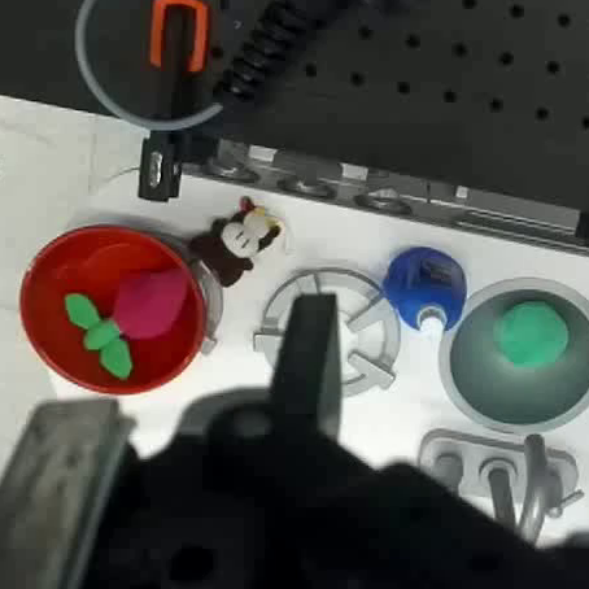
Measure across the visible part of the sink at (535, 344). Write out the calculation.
Real size: about 16.2 cm
Edge pixels: (482, 425), (572, 290)
Apparent size = sqrt((572 - 482)^2 + (425 - 290)^2) = 162 px
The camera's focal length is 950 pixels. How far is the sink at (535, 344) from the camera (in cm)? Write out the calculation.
Distance = focal length * real size / apparent size = 950 * 16.2 / 162 = 95.0 cm
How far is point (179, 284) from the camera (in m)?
0.845
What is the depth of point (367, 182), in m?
0.935
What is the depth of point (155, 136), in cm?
50.1
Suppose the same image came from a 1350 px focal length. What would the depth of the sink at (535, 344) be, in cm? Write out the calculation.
Distance = focal length * real size / apparent size = 1350 * 16.2 / 162 = 135.0 cm
